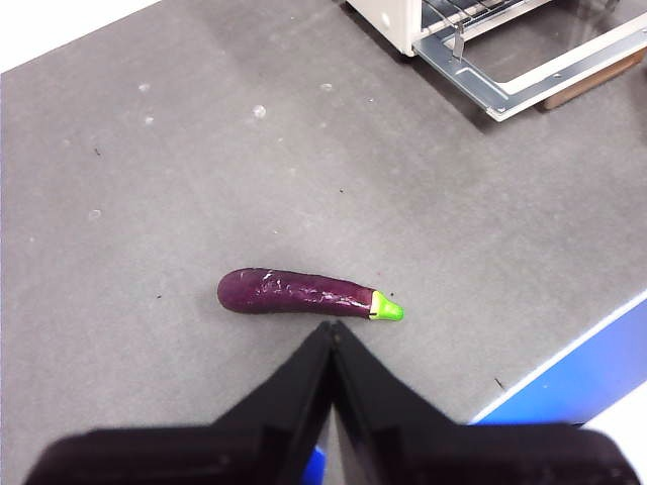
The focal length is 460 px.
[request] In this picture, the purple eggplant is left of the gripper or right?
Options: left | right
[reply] left
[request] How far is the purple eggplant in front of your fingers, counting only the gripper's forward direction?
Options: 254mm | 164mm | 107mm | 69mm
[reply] 254mm
